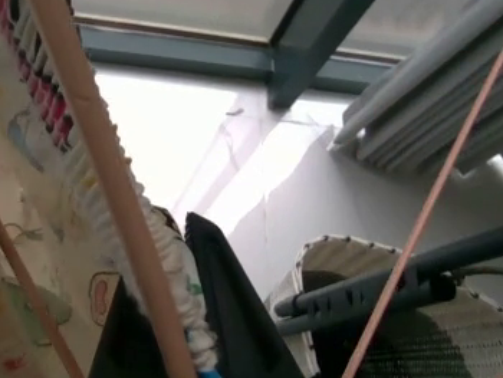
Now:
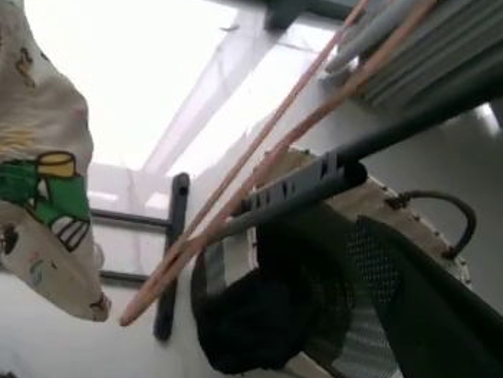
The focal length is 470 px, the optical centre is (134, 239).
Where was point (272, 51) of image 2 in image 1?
[277, 127]
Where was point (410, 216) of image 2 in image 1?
[467, 294]
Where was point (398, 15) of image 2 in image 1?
[403, 87]
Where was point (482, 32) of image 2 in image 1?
[490, 95]
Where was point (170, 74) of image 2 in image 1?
[182, 163]
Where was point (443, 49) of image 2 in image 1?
[452, 113]
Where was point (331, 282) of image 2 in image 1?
[381, 361]
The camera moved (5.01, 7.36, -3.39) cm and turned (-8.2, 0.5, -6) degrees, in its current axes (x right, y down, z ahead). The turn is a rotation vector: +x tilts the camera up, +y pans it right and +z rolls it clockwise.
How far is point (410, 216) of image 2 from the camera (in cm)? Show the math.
In image 1: (467, 294)
Lens distortion: small
Without the rotation = (467, 294) rotated by (8.2, -0.5, 6) degrees = (453, 260)
Parallax in y = 260 − 216 = 44 px
Pixels from centre = 260 − 239 = 21 px
Depth = (focal length × move down − pixels from centre × move ahead) ÷ parallax = (470 × 7.36 − 21 × (-3.39)) ÷ 44 = (3459.2 − (-71.19)) ÷ 44 = 3530.39 ÷ 44 = 80.2 cm
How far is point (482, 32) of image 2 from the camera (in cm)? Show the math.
In image 1: (490, 95)
Lens distortion: small
Without the rotation = (490, 95) rotated by (8.2, -0.5, 6) degrees = (519, 60)
Parallax in x = 519 − 482 = 37 px
Pixels from centre = 519 − 134 = 385 px
Depth = (focal length × move right − pixels from centre × move ahead) ÷ parallax = (470 × 5.01 − 385 × (-3.39)) ÷ 37 = (2354.7 − (-1305.15)) ÷ 37 = 3659.85 ÷ 37 = 98.9 cm
